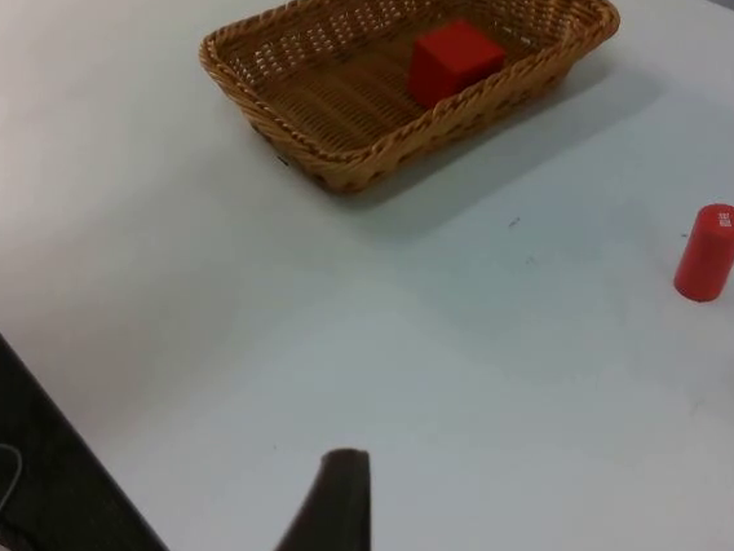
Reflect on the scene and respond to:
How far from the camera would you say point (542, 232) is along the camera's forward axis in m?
0.551

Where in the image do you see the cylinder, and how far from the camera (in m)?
[711,251], 0.474 m

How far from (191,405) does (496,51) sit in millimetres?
338

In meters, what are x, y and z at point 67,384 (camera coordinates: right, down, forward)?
(-0.180, 0.066, 0.474)

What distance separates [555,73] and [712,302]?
0.702 ft

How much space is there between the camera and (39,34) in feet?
2.455

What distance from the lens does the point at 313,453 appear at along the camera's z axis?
0.438m

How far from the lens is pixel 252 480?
42.7 cm

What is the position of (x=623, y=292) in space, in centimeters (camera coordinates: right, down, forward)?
(16.5, 1.1, 51.1)

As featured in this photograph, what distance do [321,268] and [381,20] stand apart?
0.880 ft

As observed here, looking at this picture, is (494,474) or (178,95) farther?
(178,95)

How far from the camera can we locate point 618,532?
403mm

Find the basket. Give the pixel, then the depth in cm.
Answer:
[331, 163], 52.3 cm

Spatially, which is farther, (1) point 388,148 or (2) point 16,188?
(2) point 16,188

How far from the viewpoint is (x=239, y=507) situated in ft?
1.367

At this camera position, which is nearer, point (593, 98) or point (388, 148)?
point (388, 148)

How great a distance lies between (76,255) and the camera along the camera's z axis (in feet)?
1.800

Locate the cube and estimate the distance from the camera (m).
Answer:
(455, 60), 0.580 m

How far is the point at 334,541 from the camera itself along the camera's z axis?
8.6cm

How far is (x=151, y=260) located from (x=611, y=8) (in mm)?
400
